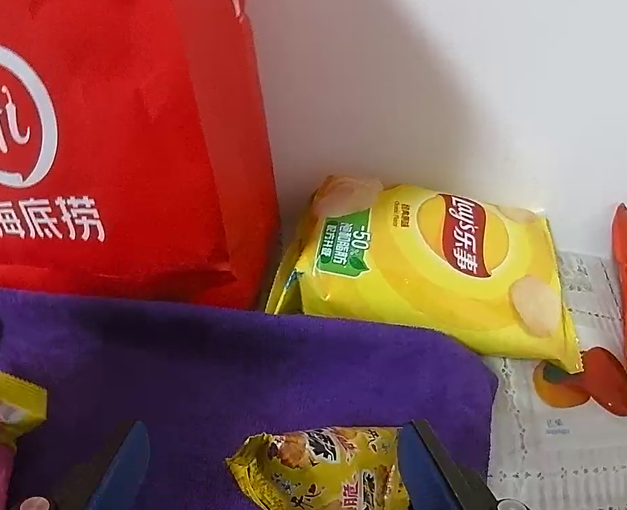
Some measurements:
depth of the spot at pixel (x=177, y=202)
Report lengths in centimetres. 17.5 centimetres
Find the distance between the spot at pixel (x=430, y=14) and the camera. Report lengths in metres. 0.211 metres
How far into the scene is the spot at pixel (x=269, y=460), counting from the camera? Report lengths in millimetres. 127 millimetres
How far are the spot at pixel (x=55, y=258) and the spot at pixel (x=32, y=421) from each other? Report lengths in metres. 0.097 metres
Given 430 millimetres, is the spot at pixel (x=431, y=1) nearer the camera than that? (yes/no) yes
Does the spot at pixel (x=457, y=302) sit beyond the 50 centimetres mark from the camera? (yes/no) no
